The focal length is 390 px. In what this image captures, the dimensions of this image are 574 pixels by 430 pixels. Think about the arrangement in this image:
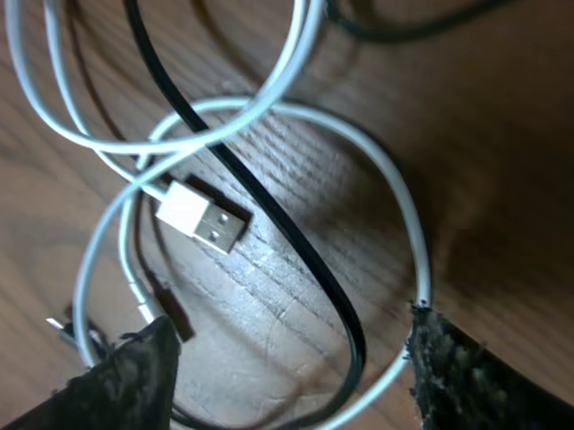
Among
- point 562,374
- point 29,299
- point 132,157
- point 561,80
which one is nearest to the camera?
point 561,80

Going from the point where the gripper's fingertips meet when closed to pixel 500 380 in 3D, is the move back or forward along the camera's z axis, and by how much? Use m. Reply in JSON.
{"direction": "back", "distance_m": 0.032}

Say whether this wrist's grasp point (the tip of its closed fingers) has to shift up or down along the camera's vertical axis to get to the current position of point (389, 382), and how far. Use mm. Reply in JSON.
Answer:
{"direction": "down", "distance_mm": 19}

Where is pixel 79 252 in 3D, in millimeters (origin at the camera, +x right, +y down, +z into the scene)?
(-80, 15, 149)

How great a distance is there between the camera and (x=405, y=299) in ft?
0.367

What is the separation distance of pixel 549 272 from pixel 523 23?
0.060m

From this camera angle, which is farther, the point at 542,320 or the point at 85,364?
the point at 85,364

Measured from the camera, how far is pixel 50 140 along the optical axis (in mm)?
135

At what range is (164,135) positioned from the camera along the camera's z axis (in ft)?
0.389

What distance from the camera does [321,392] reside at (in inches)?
5.22

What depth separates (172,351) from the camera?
8.6cm

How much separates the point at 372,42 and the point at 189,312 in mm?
106

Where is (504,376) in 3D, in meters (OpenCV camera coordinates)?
(0.036, 0.027, 0.064)

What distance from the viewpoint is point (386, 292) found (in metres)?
0.113

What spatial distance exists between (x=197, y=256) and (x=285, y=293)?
32 mm

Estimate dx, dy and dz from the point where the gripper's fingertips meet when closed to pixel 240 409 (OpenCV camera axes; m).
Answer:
(-0.017, 0.040, 0.053)

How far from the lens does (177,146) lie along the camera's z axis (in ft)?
0.362

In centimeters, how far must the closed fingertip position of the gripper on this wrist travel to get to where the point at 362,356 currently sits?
3.8

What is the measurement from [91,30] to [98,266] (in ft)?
0.274

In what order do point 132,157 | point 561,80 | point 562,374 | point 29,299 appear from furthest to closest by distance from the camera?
point 29,299 > point 132,157 > point 562,374 > point 561,80

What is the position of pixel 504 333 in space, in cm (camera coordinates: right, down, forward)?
(5.9, 3.3, 10.6)

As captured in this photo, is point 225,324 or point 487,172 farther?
point 225,324

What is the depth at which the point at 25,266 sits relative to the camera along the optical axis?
0.162 meters

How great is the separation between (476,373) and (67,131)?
0.128 meters

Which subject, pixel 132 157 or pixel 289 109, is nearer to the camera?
pixel 289 109

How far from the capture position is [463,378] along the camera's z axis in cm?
6.7

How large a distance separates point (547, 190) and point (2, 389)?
25.4 cm
